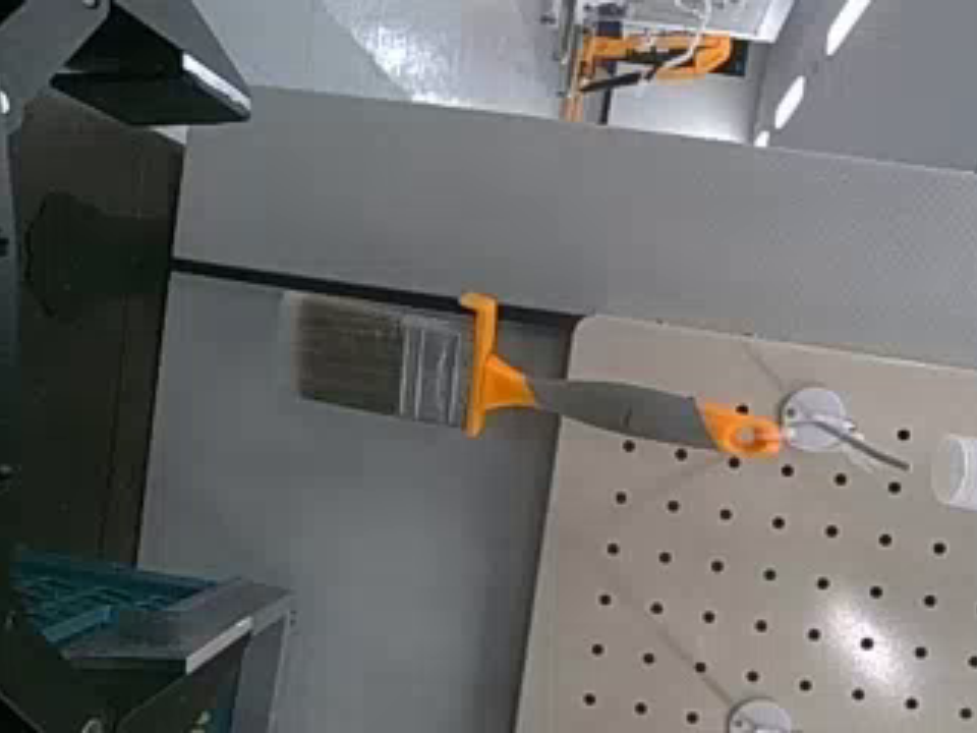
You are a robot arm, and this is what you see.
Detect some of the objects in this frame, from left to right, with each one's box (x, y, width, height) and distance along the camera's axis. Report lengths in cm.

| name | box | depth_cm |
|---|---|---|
| paint brush | [284, 293, 498, 165] | 29.5 |
| white pegboard hook | [779, 388, 131, 85] | 34.8 |

